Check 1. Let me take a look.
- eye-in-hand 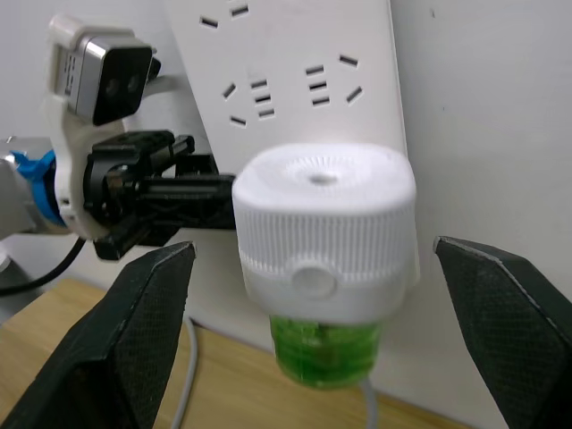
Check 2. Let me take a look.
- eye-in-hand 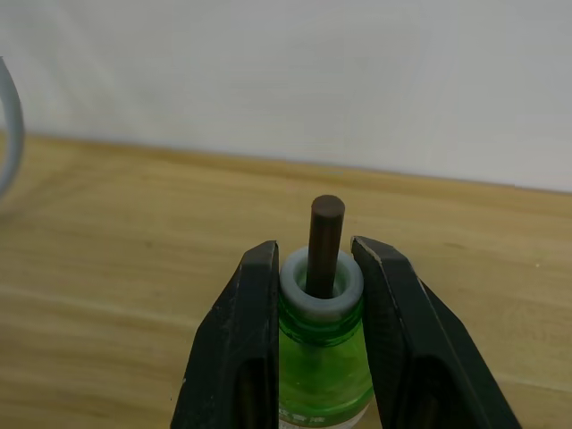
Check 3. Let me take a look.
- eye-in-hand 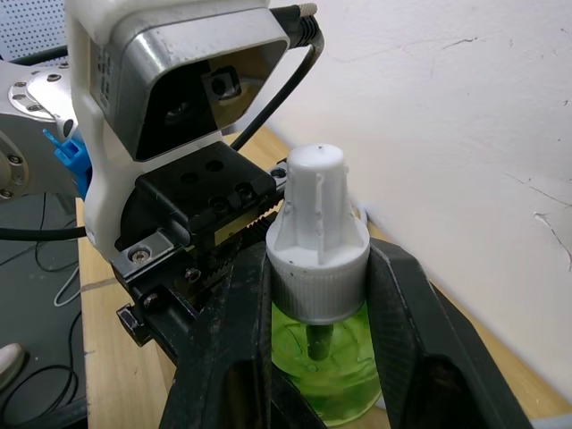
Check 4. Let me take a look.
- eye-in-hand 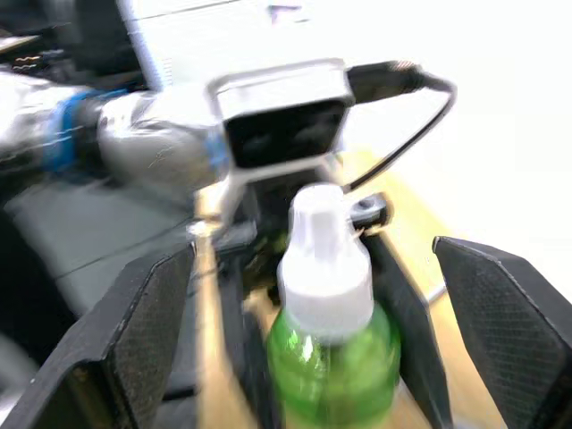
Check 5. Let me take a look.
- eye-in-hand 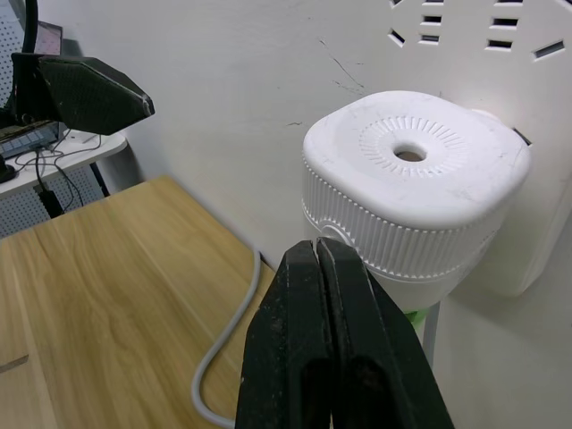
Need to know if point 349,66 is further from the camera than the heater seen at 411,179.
Yes

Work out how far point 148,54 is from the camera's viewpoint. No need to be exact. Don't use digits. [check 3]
Seven centimetres

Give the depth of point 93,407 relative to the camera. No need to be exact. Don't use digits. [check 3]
Twenty-five centimetres

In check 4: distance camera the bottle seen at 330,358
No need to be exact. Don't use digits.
Eleven centimetres

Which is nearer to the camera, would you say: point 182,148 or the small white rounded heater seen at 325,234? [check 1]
The small white rounded heater seen at 325,234

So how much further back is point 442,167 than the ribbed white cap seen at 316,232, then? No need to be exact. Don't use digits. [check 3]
Twenty-one centimetres

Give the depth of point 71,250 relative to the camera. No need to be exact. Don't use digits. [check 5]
Forty-seven centimetres

